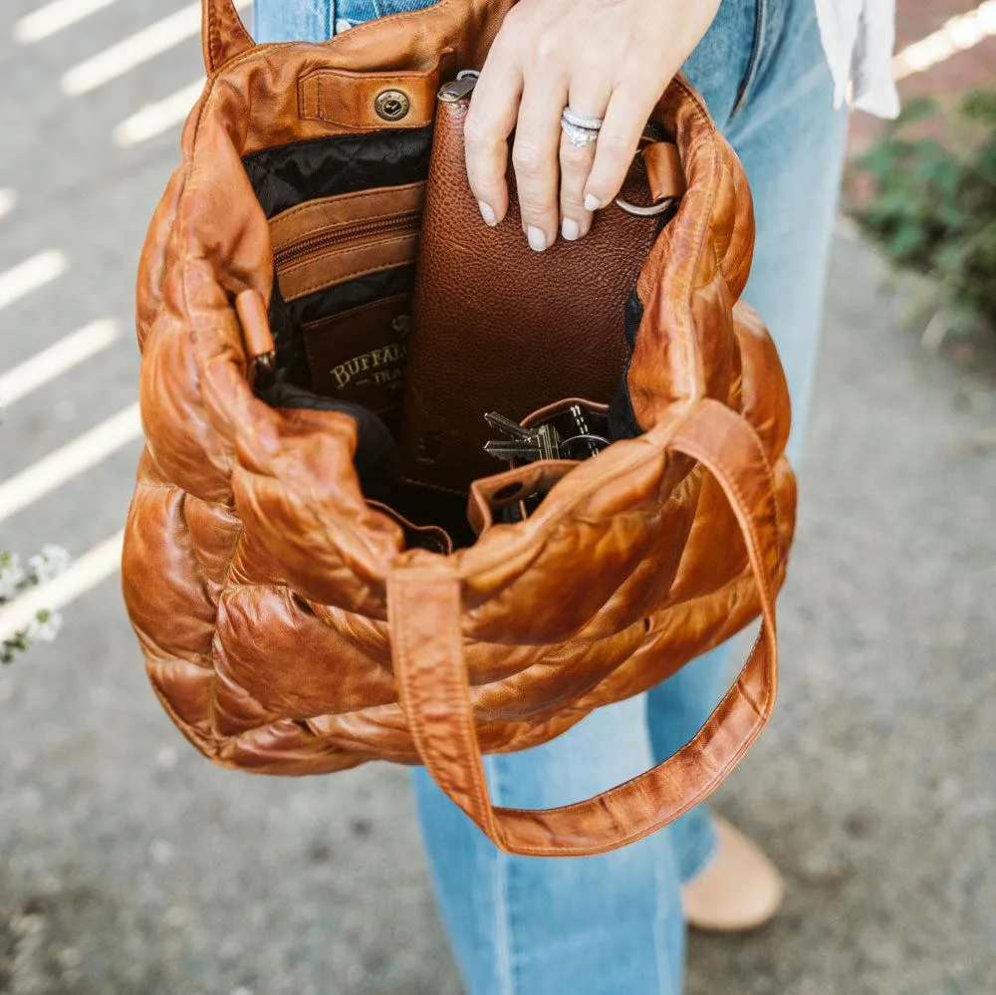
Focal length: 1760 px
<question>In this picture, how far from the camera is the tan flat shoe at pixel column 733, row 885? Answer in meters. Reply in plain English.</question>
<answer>The distance between the lens and the tan flat shoe at pixel column 733, row 885 is 1.32 metres.</answer>
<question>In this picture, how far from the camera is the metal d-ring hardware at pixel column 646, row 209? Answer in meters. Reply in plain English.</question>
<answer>The distance between the lens and the metal d-ring hardware at pixel column 646, row 209 is 0.82 metres.</answer>
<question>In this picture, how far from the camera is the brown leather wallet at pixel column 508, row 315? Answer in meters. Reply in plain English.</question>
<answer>The distance between the lens and the brown leather wallet at pixel column 508, row 315 is 0.88 metres.</answer>
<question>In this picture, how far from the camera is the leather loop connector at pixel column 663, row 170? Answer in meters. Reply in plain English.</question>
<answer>The distance between the lens and the leather loop connector at pixel column 663, row 170 is 0.81 metres.</answer>
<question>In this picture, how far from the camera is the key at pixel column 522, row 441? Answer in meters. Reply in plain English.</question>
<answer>The distance between the lens and the key at pixel column 522, row 441 is 0.82 metres.</answer>
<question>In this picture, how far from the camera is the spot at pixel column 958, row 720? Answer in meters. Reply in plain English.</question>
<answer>The distance between the lens and the spot at pixel column 958, row 720 is 1.45 metres.</answer>
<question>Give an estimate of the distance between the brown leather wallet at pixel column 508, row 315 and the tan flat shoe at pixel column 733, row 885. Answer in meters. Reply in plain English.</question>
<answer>distance from the brown leather wallet at pixel column 508, row 315 to the tan flat shoe at pixel column 733, row 885 is roughly 0.61 metres</answer>
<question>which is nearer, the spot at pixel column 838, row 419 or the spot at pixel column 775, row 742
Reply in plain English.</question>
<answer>Of the spot at pixel column 838, row 419 and the spot at pixel column 775, row 742, the one in front from the camera's view is the spot at pixel column 775, row 742.</answer>
